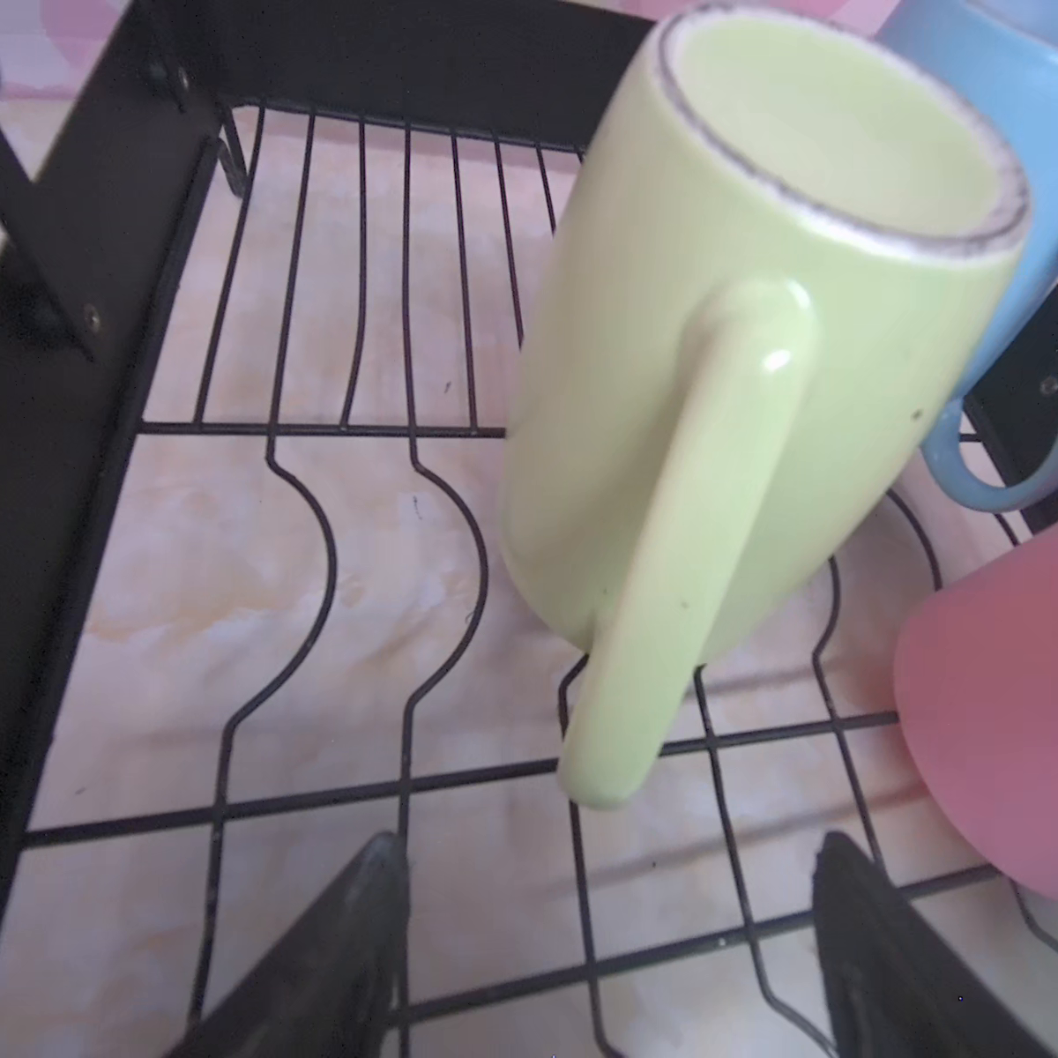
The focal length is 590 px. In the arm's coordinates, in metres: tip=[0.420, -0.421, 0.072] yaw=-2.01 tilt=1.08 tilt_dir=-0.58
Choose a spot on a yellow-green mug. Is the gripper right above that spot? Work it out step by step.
Yellow-green mug: at (795, 226)
Going straight down, the gripper lands at: (565, 885)
Error right in the picture ~ 0.004 m
Error up in the picture ~ 0.054 m
Picture right, in the arm's axes = (cos(yaw), sin(yaw)) = (cos(-2.01), sin(-2.01)) = (-0.425, -0.905)
Picture up, in the arm's axes = (-sin(yaw), cos(yaw)) = (0.905, -0.425)
Move = error right * picture right + error up * picture up = 0.004 * (-0.425, -0.905) + 0.054 * (0.905, -0.425) = (0.047, -0.027) m
Target = tip + move = (0.420, -0.421) + (0.047, -0.027) = (0.467, -0.448) m
Distance to move = sqrt(0.047**2 + (-0.027)**2) = 0.054 m
Lined up (within 0.02 m)? 0.054 >= 0.02, so no
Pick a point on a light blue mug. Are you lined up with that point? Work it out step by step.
Light blue mug: at (1054, 68)
Going straight down, the gripper lands at: (565, 885)
Error right in the picture ~ 0.075 m
Error up in the picture ~ 0.127 m
Picture right, in the arm's axes = (cos(yaw), sin(yaw)) = (cos(-2.01), sin(-2.01)) = (-0.425, -0.905)
Picture up, in the arm's axes = (-sin(yaw), cos(yaw)) = (0.905, -0.425)
Move = error right * picture right + error up * picture up = 0.075 * (-0.425, -0.905) + 0.127 * (0.905, -0.425) = (0.083, -0.122) m
Target = tip + move = (0.420, -0.421) + (0.083, -0.122) = (0.503, -0.543) m
Distance to move = sqrt(0.083**2 + (-0.122)**2) = 0.148 m
Lined up (within 0.02 m)? 0.148 >= 0.02, so no
